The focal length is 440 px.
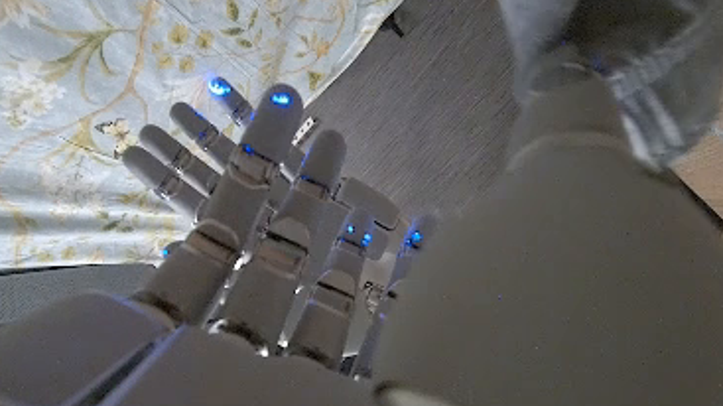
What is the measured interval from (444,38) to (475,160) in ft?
1.492

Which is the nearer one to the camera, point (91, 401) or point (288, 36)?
point (91, 401)

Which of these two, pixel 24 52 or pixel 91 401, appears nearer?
pixel 91 401

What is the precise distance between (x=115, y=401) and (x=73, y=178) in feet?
2.482

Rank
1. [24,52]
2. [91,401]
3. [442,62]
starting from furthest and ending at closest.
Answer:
[442,62]
[24,52]
[91,401]

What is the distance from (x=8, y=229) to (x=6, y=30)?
0.312 m

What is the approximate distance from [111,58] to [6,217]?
28.4 cm

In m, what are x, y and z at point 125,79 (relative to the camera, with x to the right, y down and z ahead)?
(-0.342, -0.161, 0.636)

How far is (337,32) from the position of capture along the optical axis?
0.926 m

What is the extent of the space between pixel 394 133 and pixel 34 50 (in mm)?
1496

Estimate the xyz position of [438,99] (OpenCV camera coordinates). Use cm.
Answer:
(30.3, -37.5, 183.3)

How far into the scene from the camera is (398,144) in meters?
1.914

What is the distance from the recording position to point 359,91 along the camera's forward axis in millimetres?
1961

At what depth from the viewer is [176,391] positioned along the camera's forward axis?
6.0cm

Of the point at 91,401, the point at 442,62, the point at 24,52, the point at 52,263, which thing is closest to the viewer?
the point at 91,401

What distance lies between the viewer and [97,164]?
69.7 cm

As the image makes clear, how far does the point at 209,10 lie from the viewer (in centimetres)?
66.6

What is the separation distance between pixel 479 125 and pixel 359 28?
37.17 inches

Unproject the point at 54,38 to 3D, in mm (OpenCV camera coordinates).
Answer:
(-371, -181, 532)

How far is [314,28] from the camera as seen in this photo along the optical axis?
0.868 metres

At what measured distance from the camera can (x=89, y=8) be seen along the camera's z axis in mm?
540

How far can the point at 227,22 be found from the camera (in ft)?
2.315
